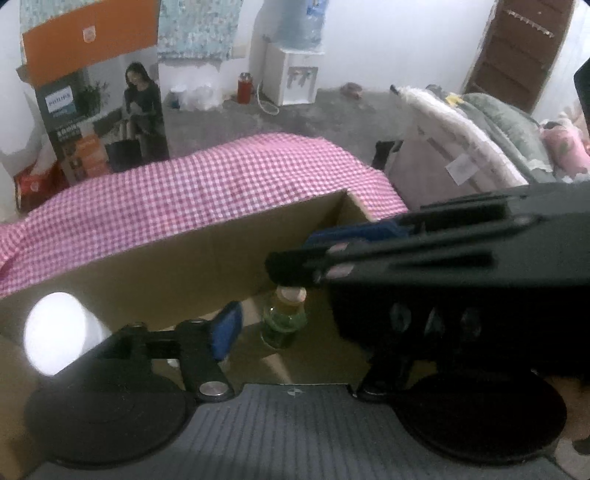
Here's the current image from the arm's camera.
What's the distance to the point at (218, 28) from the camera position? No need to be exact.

Maybe 1093 mm.

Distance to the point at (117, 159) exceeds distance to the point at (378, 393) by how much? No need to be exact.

Roughly 746 mm farther from the camera.

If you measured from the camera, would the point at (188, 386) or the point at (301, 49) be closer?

I'd say the point at (188, 386).

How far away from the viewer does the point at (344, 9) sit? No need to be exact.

Approximately 1206 mm.

